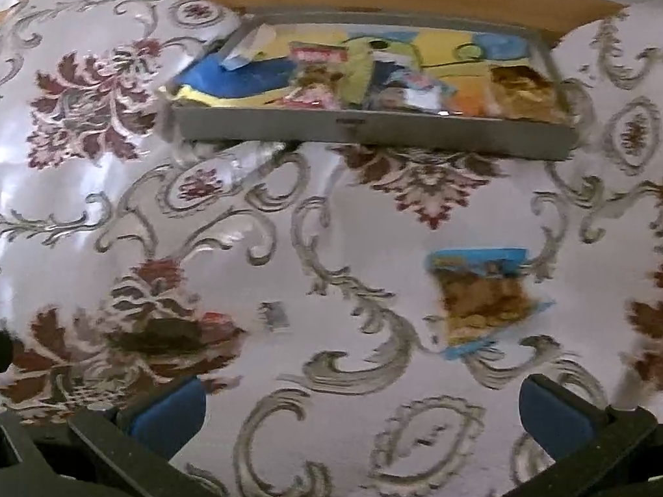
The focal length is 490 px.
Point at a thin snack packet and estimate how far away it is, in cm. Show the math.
Pixel: (485, 299)
Edges: (443, 305), (526, 291)
Apparent size = √((526 − 443)² + (305 − 291)²) = 84 px
True size ≈ 5.7 cm
Distance from the camera = focal length × true size ÷ apparent size = 490 × 5.7 ÷ 84 = 33.2 cm
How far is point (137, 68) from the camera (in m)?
0.45
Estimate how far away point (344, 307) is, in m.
0.32
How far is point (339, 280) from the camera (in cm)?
33.9
